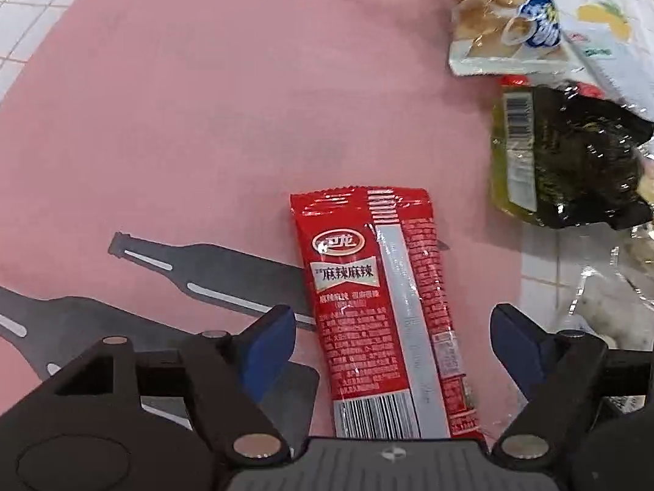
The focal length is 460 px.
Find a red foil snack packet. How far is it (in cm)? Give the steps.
Pixel: (368, 245)
Endpoints: (317, 329), (446, 304)
Size in pixels = √((446 - 317)² + (329 - 304)²) = 131 px
True size ≈ 5.3 cm
Depth = focal length · true size / size in pixels = 460 · 5.3 / 131 = 18.6 cm
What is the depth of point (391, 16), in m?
0.27
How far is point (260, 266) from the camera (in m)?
0.18
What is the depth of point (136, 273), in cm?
16.8
